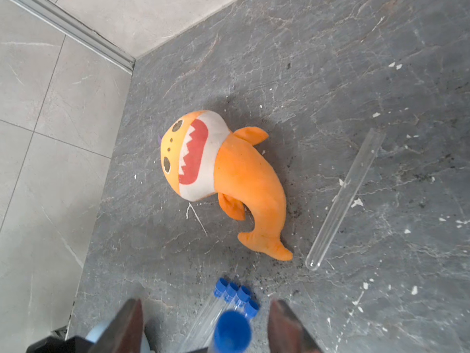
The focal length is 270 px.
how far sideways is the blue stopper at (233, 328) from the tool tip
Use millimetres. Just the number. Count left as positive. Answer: -10
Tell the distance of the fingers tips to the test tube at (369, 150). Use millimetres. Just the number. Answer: 252
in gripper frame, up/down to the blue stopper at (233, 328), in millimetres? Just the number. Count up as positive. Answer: -23
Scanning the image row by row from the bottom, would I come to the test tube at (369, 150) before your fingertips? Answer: No.
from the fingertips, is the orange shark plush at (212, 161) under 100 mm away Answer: No.
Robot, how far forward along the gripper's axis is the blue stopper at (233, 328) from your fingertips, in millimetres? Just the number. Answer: 9
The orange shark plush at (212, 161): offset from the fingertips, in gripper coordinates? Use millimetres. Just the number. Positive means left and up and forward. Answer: -3, -64, 232
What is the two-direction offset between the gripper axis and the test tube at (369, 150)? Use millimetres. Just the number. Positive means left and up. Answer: -165, -29
